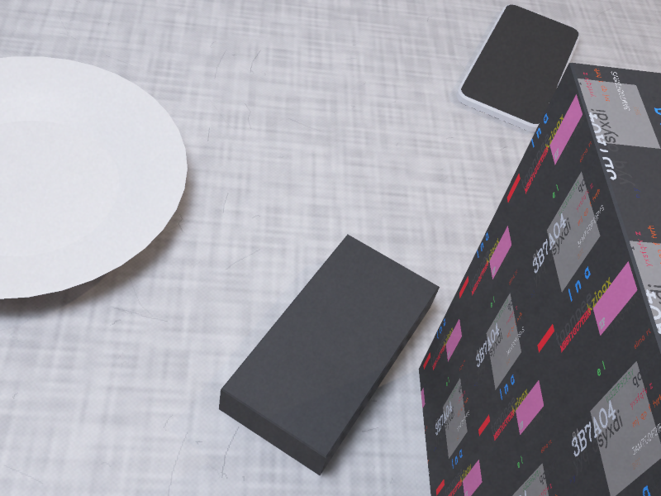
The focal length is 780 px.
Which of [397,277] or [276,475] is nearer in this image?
[276,475]

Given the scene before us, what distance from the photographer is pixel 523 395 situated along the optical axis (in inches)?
12.09

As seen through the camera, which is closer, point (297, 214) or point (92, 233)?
point (92, 233)

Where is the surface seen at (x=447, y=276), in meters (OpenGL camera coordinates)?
(0.077, -0.019, -0.518)

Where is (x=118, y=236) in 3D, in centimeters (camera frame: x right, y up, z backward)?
(-13.1, 0.7, -48.2)

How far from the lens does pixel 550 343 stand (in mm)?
286

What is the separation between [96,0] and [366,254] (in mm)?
333

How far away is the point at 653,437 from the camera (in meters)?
0.214

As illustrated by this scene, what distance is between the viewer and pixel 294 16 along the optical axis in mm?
666

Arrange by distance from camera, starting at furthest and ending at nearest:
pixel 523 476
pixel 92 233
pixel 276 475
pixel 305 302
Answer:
1. pixel 92 233
2. pixel 305 302
3. pixel 276 475
4. pixel 523 476

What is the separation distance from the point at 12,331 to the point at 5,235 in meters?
0.068

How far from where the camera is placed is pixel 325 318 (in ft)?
1.488

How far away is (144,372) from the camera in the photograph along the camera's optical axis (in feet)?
1.452

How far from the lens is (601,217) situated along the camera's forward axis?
0.255 m

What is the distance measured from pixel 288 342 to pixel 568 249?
20.2 centimetres

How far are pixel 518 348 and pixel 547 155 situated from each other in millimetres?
78

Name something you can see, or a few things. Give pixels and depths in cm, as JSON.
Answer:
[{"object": "box", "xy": [328, 353], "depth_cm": 44.0}, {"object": "phone", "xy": [519, 67], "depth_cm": 65.6}]

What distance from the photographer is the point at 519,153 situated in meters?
0.603
